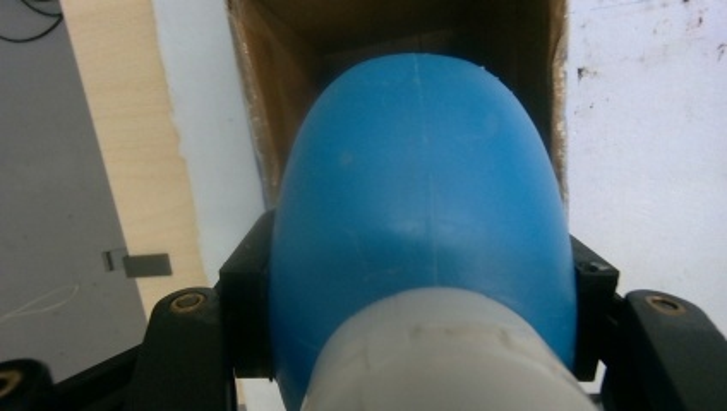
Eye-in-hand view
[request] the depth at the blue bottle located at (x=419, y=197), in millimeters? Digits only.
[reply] 67
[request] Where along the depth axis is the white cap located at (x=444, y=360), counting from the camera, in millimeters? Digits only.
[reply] 49
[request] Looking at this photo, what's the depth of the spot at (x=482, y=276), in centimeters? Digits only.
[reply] 6.6
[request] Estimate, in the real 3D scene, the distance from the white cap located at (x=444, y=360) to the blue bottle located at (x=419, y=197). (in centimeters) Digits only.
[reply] 2.8
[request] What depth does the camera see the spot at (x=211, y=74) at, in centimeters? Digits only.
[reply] 28.7
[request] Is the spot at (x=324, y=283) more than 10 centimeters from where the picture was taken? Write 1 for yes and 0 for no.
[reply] 0
